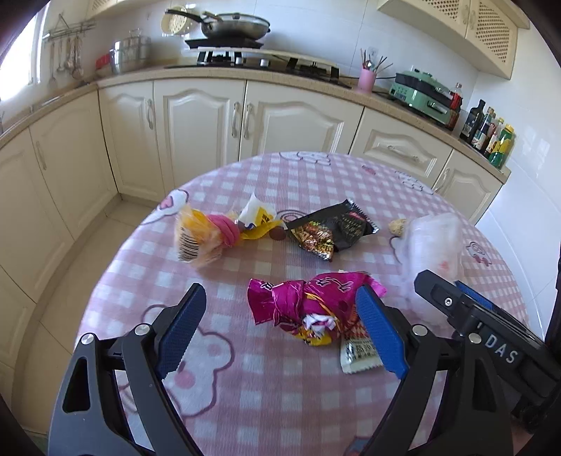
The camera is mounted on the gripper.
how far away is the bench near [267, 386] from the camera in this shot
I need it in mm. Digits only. 104
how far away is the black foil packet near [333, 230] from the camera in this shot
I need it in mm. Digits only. 195
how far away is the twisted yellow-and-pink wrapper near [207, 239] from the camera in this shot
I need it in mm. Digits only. 139
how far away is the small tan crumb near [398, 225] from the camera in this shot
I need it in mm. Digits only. 215
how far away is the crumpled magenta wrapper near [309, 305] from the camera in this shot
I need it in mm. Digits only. 120
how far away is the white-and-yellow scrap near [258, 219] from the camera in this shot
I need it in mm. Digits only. 181
